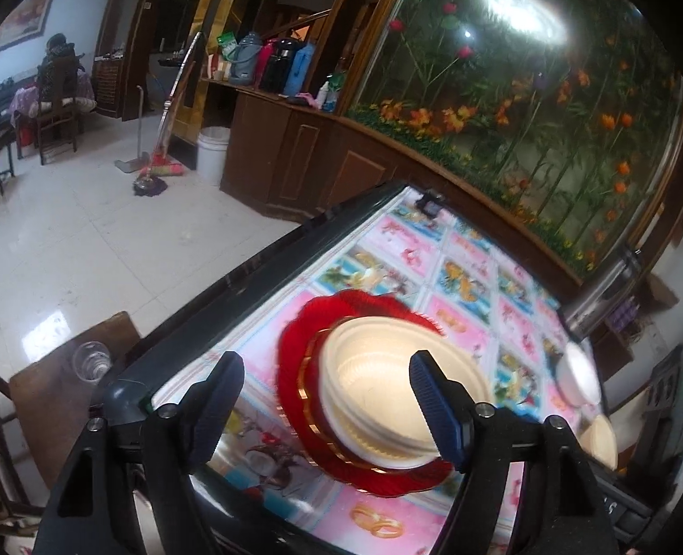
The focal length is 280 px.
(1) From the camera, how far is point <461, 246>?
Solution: ~60.5 centimeters
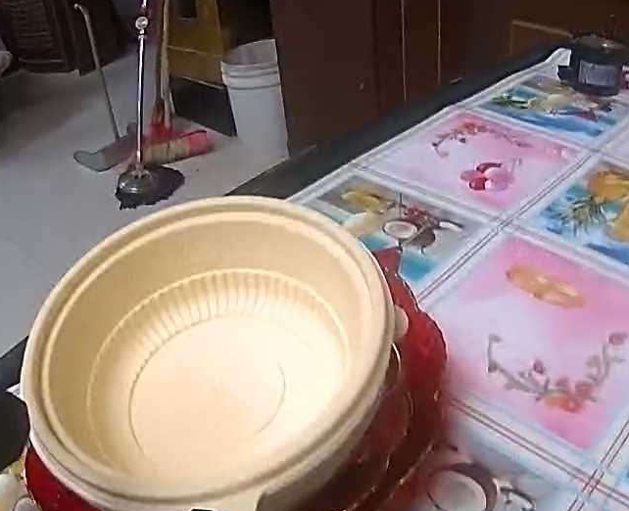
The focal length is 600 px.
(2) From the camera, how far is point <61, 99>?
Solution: ~321.1 centimeters
